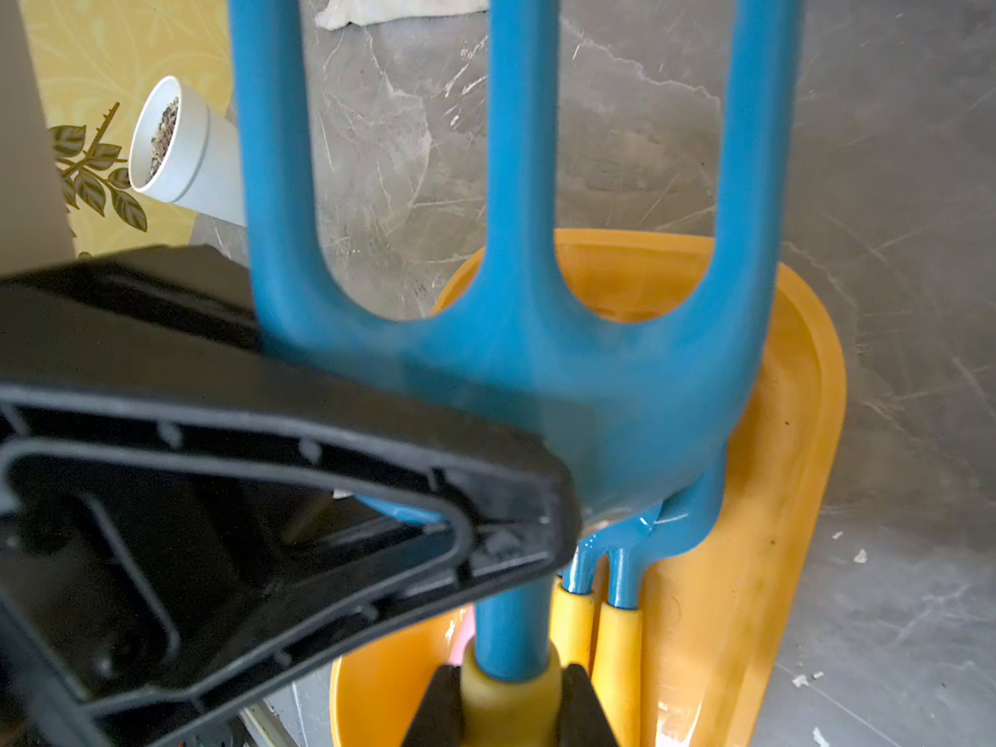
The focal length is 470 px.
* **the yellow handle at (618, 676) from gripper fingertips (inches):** 5
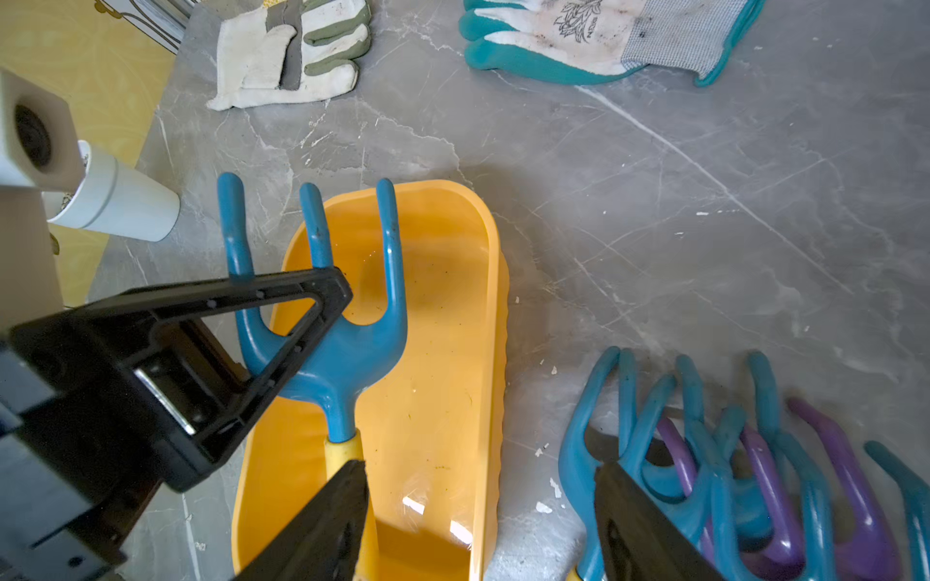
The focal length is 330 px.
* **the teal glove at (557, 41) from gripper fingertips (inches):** 12
